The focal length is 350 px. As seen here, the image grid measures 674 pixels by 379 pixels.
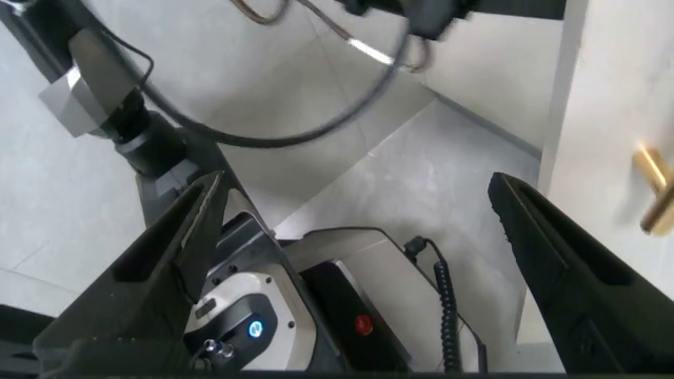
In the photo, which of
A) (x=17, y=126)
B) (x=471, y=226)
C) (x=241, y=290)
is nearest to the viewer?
(x=241, y=290)

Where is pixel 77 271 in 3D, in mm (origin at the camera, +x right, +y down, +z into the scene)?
(-576, 187, 761)

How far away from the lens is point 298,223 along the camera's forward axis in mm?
988

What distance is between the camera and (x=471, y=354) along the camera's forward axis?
0.48 m

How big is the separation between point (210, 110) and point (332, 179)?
1.326 feet

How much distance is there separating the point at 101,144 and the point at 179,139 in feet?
0.69

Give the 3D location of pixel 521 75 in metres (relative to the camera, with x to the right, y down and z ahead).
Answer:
(0.294, -0.177, 0.537)

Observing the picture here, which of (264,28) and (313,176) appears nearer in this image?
(264,28)

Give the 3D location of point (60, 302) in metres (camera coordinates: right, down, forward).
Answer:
(-0.632, 0.266, 0.783)

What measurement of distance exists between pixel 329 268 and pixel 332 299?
0.06 m

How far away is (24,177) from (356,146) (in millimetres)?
724

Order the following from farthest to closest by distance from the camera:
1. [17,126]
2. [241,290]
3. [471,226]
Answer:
[471,226], [17,126], [241,290]

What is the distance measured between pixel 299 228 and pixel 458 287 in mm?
454

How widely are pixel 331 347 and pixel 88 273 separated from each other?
0.70 m

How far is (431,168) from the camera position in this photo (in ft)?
2.95

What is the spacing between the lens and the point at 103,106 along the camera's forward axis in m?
0.40

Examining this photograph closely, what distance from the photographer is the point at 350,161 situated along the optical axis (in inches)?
39.64

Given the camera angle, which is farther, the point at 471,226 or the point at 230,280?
the point at 471,226

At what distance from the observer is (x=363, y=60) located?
851 mm

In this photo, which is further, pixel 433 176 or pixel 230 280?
pixel 433 176

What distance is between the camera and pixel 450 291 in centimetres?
52.1

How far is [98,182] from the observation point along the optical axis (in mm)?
676

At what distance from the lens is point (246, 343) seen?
0.37m
